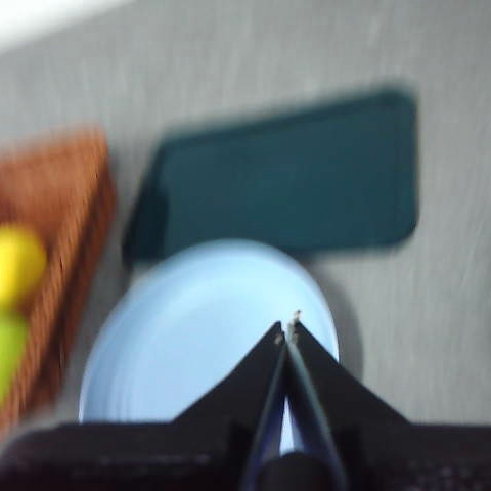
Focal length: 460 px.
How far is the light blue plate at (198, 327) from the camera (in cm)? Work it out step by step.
True size ≈ 18.4 cm
Edge pixels: (86, 367), (317, 285)
Size in pixels = √((317 - 86)² + (367 - 285)²) = 245 px
Distance = focal length · true size / size in pixels = 460 · 18.4 / 245 = 34.5 cm
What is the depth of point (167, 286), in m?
0.38
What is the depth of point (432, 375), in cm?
28.1
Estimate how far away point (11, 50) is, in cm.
75.4
